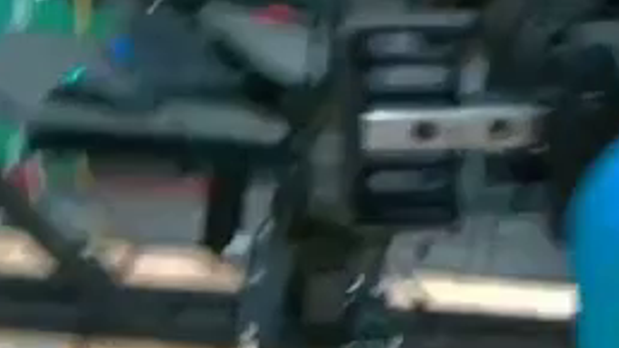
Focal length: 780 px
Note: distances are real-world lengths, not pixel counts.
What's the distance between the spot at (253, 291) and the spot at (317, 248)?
about 8.1 cm
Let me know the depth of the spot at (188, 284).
about 69.4 cm
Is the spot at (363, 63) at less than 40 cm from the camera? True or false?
true
